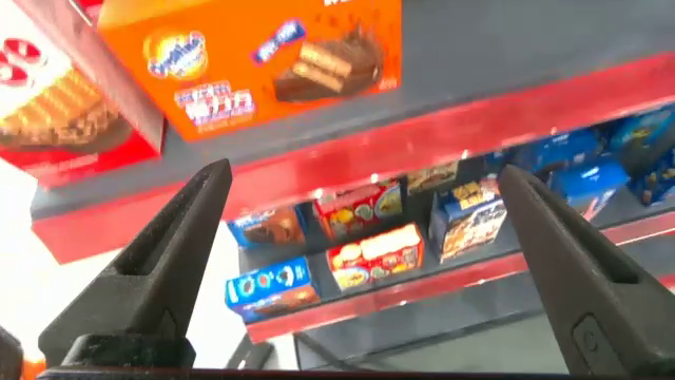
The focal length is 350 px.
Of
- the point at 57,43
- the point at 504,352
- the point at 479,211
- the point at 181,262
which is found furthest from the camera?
the point at 504,352

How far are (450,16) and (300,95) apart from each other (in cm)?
16.4

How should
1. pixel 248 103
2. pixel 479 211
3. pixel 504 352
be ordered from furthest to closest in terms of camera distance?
pixel 504 352
pixel 479 211
pixel 248 103

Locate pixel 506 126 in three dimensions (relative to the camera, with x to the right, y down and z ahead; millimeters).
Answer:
(128, -52, 261)

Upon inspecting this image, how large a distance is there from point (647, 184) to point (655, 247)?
42.3cm

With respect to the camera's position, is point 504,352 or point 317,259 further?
point 504,352

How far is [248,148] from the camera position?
25.1 centimetres

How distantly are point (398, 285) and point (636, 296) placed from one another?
52.0 centimetres

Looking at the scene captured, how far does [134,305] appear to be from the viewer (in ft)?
0.23

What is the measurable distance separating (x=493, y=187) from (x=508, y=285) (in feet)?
1.91

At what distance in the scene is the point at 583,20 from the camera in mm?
278

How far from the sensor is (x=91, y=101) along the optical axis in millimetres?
207

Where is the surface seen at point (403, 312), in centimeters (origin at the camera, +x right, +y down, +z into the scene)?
(17.8, 32.1, 93.4)

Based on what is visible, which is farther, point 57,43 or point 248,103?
point 248,103

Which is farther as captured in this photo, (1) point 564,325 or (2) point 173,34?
(2) point 173,34

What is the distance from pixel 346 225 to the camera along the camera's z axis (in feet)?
2.03

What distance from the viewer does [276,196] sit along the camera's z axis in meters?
0.26

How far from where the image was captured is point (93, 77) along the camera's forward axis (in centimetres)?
19.8

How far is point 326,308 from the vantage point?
57.9 cm

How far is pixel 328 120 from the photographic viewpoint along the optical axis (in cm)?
25.4

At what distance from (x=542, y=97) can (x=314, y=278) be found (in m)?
0.44

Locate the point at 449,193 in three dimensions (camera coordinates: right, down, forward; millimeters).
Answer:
(157, -1, 484)

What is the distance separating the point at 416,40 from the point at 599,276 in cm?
26.0
